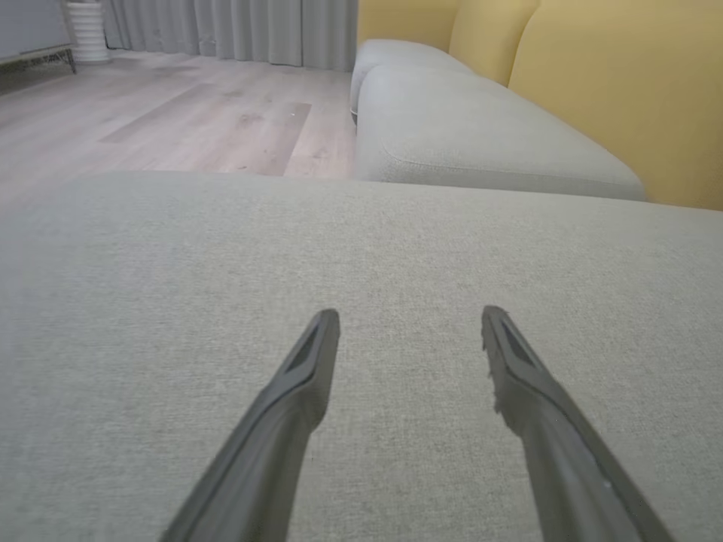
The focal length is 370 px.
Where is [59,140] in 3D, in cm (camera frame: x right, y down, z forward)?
(-114.4, -49.7, 151.4)

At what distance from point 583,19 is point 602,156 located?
584mm

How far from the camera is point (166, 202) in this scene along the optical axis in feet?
1.223

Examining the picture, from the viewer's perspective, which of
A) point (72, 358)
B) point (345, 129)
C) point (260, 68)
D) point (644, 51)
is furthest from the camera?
point (260, 68)

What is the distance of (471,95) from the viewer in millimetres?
985

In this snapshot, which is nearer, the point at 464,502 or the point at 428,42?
the point at 464,502

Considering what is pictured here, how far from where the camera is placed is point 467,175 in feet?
2.124

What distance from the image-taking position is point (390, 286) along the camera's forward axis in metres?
0.268

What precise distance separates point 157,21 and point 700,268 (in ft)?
13.619

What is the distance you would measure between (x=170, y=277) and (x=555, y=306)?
27.6 centimetres

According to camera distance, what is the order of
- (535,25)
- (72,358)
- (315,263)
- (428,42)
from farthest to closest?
(428,42)
(535,25)
(315,263)
(72,358)

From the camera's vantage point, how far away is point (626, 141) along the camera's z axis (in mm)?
791

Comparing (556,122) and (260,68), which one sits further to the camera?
(260,68)

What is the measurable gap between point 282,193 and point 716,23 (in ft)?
2.799

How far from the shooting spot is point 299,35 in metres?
3.307

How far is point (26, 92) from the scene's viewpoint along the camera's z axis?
80.27 inches

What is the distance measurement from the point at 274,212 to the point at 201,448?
8.95 inches

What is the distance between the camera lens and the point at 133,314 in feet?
0.797

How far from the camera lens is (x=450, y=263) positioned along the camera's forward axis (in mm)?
293

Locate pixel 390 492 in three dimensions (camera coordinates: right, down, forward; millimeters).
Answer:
(13, 101, 162)

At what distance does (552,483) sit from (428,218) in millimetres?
314

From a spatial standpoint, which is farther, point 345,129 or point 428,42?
point 428,42

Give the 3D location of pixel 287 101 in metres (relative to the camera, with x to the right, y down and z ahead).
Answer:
(-0.441, -1.022, 2.312)
